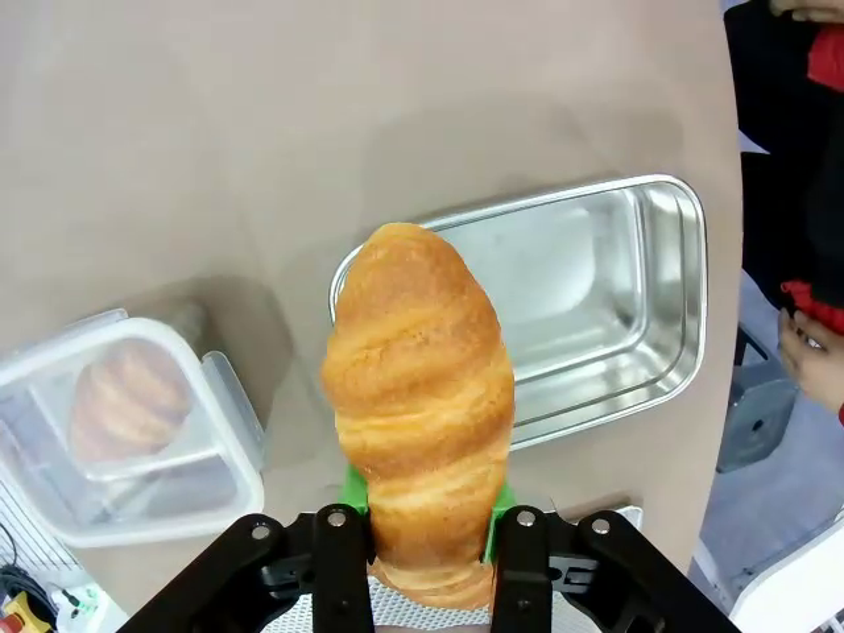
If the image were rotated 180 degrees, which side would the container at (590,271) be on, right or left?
left

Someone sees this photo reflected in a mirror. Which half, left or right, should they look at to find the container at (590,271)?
left

